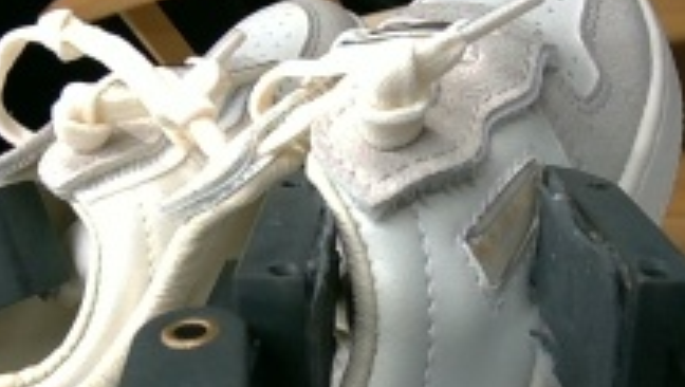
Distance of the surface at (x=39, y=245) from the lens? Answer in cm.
Approximately 12.9cm

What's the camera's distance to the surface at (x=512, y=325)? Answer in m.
Approximately 0.096m

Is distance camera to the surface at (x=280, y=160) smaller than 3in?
No

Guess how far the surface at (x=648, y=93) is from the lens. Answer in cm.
Approximately 14.6cm

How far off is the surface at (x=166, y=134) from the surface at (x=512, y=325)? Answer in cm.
Approximately 8.5cm

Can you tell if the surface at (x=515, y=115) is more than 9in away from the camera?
No

